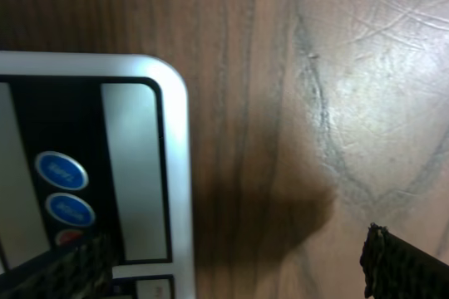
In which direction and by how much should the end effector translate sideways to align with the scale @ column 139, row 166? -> It comes to 3.2 centimeters to the left.
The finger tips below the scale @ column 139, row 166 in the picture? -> Yes.
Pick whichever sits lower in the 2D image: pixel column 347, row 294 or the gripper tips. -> In the 2D image, pixel column 347, row 294 appears lower than the gripper tips.
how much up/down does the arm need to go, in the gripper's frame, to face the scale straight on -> A correction of 2.9 centimeters up.
